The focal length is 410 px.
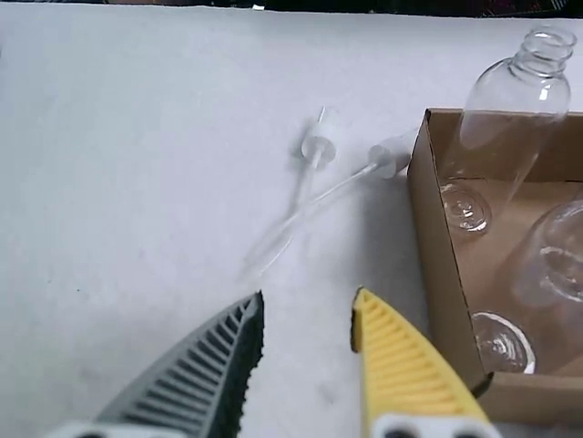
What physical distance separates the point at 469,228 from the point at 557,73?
8.7 cm

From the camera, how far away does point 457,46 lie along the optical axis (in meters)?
0.320

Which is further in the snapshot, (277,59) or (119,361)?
(277,59)

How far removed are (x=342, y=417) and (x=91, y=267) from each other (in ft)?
0.446

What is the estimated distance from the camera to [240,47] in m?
0.311

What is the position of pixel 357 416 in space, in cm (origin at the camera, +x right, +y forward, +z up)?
(3.1, 17.2, -8.3)

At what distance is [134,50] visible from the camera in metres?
0.304

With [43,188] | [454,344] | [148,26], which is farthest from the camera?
[148,26]

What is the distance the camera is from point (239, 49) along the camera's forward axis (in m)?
0.310

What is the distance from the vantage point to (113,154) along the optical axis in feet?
0.811

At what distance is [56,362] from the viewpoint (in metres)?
0.179

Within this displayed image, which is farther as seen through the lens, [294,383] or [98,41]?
[98,41]

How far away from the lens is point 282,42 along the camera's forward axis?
31.7 cm

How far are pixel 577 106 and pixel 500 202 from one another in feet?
0.433

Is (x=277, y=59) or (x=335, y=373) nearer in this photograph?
(x=335, y=373)

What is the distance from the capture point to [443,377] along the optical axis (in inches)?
4.17

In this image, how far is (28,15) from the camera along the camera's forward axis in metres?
0.328

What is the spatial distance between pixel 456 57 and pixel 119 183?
0.256m

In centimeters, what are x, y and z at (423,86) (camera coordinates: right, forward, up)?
(9.9, 29.3, 9.1)

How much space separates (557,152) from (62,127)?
0.288 m

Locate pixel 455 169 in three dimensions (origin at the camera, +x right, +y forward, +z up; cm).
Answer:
(8.8, 21.3, 2.4)

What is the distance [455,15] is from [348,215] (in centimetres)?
24.0

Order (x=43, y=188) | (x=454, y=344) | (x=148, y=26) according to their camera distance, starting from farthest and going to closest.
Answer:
(x=148, y=26)
(x=43, y=188)
(x=454, y=344)
